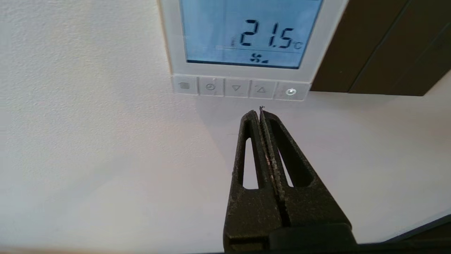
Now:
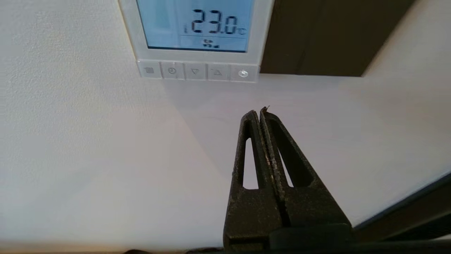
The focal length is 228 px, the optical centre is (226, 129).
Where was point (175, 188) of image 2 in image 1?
[193, 204]
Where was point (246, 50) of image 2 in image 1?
[299, 66]
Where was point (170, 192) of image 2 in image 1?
[187, 206]
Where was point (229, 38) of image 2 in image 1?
[282, 53]
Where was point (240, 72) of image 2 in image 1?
[288, 90]
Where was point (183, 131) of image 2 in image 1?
[209, 147]
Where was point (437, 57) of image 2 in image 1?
out of view
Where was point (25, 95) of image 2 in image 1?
[45, 107]
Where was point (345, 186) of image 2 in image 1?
[375, 207]
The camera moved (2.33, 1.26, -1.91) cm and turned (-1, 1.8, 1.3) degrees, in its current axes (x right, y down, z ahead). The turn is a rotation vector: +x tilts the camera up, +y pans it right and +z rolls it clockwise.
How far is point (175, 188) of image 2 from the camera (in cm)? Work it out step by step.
In image 1: (193, 204)
Lens distortion: small
Corrected for the turn = (193, 204) rotated by (1, -1.8, -1.3) degrees = (188, 201)
Shift in x = 188 − 175 = 13 px
Pixels from centre = 188 − 226 = -38 px
Depth = (focal length × move right − pixels from centre × move ahead) / shift = (228 × 2.33 − (-38) × (-1.91)) / 13 = (531.24 − 72.58) / 13 = 458.66 / 13 = 35.3 cm
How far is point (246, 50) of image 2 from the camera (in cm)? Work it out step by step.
In image 1: (299, 66)
Lens distortion: small
Corrected for the turn = (299, 66) rotated by (1, -1.8, -1.3) degrees = (290, 61)
Shift in x = 290 − 246 = 44 px
Pixels from centre = 290 − 226 = 64 px
Depth = (focal length × move right − pixels from centre × move ahead) / shift = (228 × 2.33 − 64 × (-1.91)) / 44 = (531.24 − (-122.24)) / 44 = 653.48 / 44 = 14.9 cm
